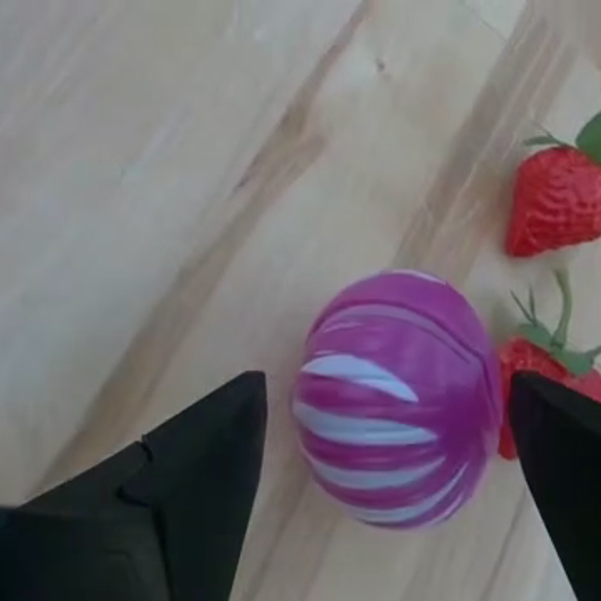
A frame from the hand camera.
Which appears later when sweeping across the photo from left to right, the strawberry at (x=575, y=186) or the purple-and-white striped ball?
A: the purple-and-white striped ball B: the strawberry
B
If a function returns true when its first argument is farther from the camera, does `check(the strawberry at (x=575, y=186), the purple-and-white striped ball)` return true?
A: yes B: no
A
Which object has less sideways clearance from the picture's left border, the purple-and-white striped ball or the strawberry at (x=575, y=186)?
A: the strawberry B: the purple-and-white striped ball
B
